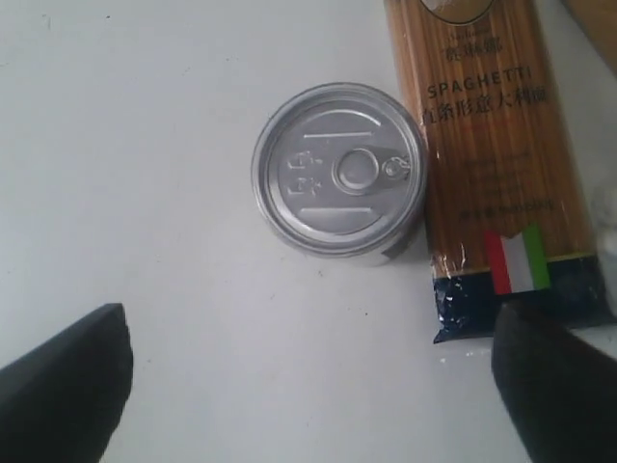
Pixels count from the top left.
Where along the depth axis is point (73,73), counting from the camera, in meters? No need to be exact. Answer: about 0.39 m
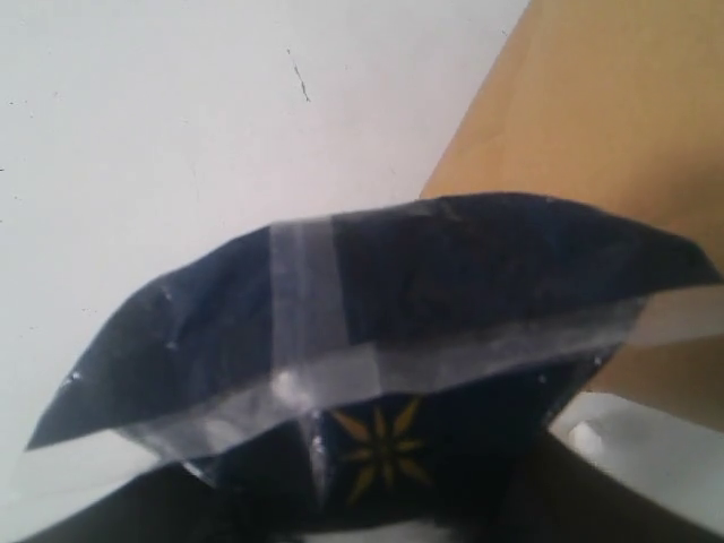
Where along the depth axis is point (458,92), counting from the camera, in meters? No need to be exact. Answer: about 0.40 m
